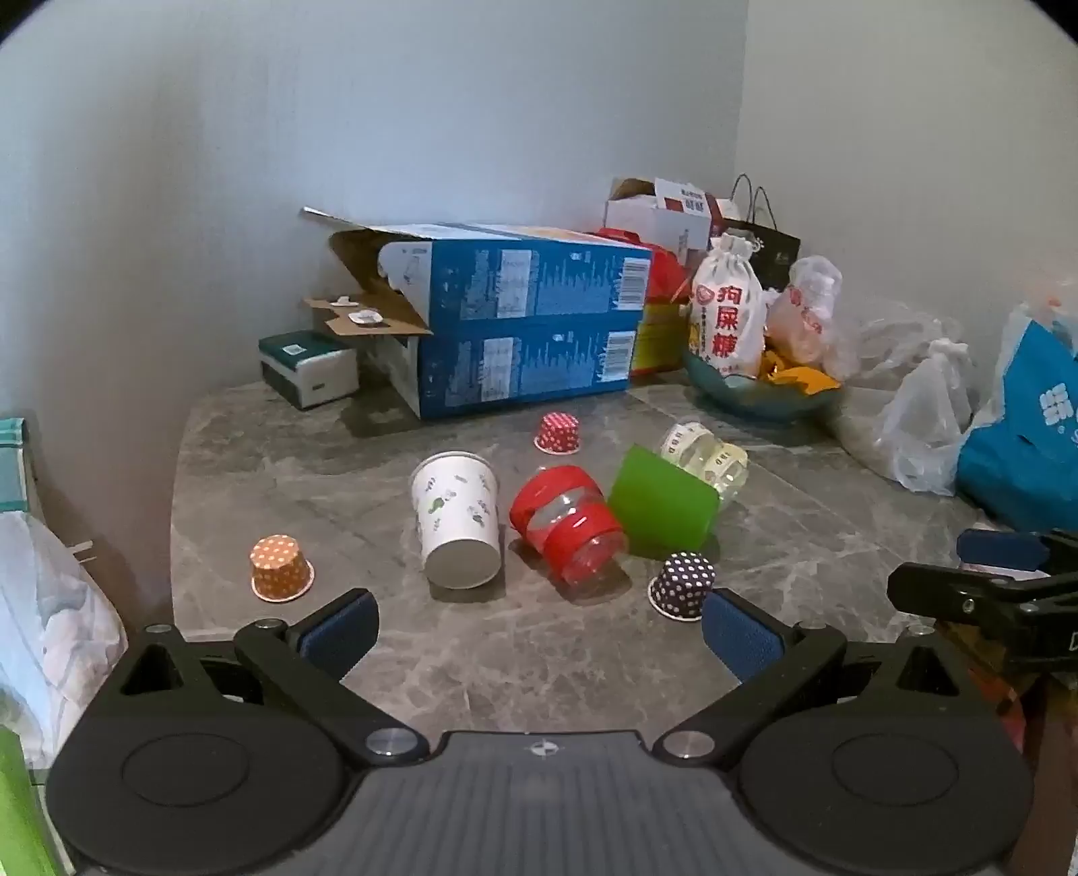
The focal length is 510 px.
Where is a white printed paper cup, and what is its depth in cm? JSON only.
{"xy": [459, 516], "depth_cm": 32.5}
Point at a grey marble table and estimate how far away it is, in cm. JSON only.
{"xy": [513, 668], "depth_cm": 29.0}
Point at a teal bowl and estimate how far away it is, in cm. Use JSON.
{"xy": [762, 393], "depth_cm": 58.2}
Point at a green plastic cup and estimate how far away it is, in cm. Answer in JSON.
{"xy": [664, 503], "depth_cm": 36.8}
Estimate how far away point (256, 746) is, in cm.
5.4
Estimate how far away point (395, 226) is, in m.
0.651
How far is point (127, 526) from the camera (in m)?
0.586
